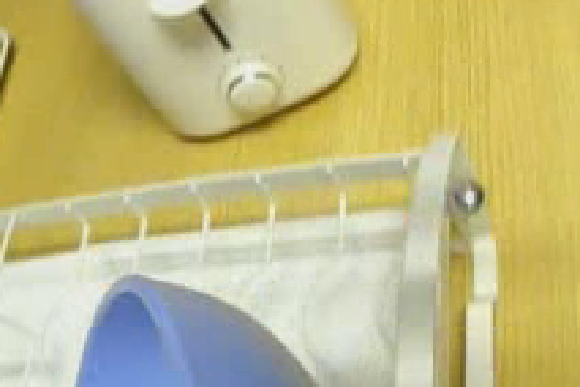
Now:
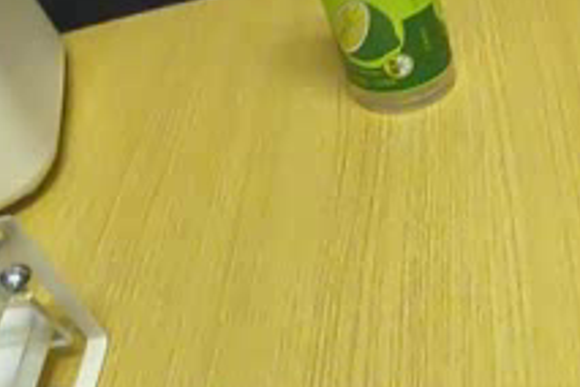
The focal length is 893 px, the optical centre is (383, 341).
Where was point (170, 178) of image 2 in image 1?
[503, 72]
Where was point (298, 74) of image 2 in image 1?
out of view
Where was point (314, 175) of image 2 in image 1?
out of view
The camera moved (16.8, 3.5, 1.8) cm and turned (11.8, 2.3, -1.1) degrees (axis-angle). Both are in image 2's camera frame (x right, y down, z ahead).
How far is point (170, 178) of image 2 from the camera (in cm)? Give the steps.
Same point in image 1: (503, 72)
Lens distortion: too large to triangulate
Estimated depth: about 48.0 cm
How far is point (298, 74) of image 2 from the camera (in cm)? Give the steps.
Same point in image 1: out of view, so can't triangulate
Estimated depth: about 52.5 cm
